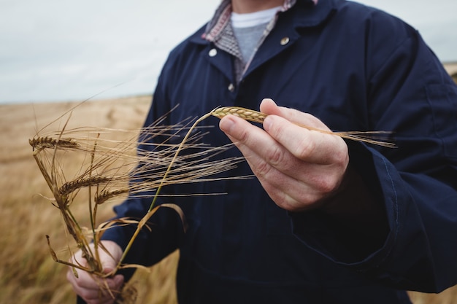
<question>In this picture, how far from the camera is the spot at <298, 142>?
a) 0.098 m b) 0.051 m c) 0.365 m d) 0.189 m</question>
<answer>c</answer>
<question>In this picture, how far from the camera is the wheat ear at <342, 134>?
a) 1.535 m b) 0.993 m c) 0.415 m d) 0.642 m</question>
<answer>c</answer>
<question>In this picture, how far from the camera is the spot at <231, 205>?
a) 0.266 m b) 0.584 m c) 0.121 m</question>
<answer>b</answer>
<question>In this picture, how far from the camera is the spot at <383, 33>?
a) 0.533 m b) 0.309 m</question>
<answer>a</answer>
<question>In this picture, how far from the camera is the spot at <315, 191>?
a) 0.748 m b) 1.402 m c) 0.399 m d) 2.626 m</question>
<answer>c</answer>
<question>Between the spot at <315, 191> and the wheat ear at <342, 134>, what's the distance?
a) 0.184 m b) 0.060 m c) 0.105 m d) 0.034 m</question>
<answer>b</answer>
